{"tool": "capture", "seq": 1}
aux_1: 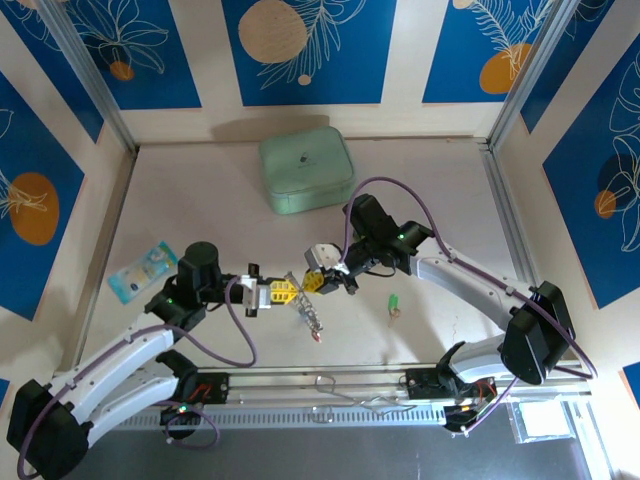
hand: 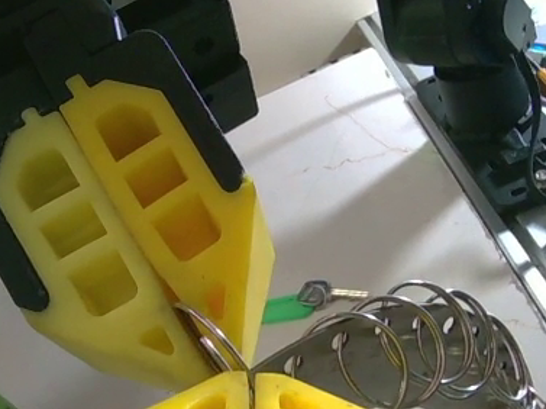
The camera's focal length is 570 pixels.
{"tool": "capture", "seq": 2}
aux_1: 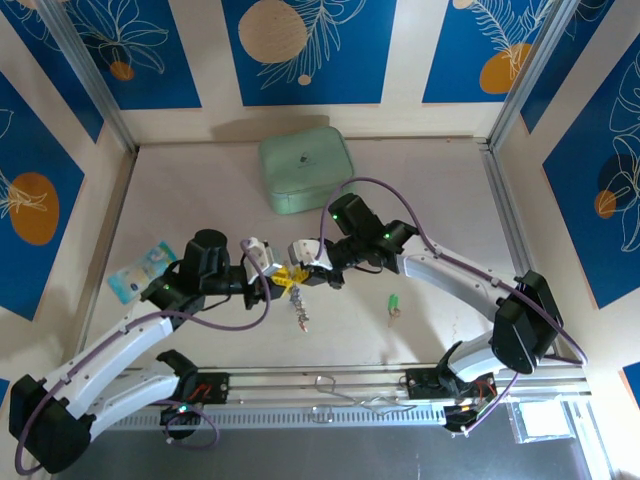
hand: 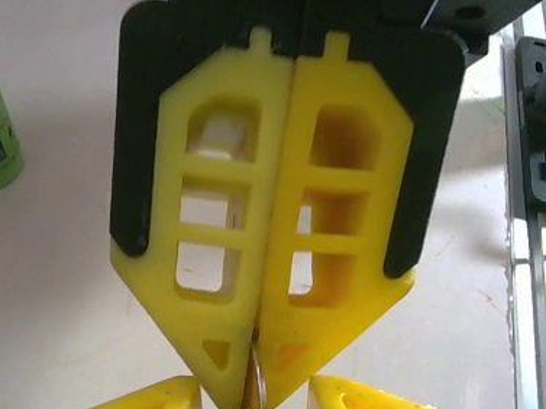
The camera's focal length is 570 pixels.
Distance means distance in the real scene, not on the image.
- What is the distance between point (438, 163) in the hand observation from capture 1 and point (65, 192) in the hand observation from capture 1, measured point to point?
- 39.1cm.
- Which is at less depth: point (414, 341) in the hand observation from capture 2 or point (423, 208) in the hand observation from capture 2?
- Point (423, 208) in the hand observation from capture 2.
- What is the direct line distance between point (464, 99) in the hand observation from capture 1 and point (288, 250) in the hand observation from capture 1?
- 17.5cm.
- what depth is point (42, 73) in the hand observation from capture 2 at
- 44.1cm.
